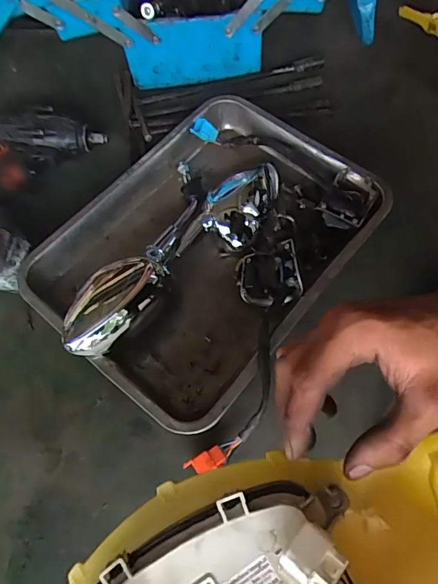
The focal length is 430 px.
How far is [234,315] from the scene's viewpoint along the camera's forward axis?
52.2cm

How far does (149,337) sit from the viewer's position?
51.1 cm

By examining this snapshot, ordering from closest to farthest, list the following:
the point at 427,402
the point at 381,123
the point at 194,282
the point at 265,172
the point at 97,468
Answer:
the point at 427,402 < the point at 97,468 < the point at 194,282 < the point at 265,172 < the point at 381,123

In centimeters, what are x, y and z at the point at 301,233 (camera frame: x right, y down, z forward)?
(10.5, -7.4, 55.4)

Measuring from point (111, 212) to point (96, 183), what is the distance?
9.6 centimetres

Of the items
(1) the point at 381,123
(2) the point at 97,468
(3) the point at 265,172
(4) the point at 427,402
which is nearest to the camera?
(4) the point at 427,402

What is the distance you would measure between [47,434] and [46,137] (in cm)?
38.5

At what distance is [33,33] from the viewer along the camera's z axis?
0.75 m

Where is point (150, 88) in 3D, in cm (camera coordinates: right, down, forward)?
(-10.9, -32.1, 69.3)

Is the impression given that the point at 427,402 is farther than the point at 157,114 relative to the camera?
No

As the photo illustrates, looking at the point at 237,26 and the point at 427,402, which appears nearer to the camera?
the point at 427,402

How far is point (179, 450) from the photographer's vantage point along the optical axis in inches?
18.01

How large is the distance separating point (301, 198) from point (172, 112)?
0.25m

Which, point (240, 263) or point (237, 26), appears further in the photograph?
point (237, 26)

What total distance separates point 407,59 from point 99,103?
478 mm

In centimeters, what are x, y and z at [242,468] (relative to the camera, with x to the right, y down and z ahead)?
(1.5, 11.2, 27.5)

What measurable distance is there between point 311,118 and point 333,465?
20.85 inches

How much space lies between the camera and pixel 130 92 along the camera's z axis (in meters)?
0.66

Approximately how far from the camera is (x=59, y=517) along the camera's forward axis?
0.44 metres

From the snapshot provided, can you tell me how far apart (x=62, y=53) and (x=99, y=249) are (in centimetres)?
39.2

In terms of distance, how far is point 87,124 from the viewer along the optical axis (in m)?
0.61

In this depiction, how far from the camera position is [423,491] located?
0.26 metres

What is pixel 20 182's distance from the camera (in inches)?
23.01
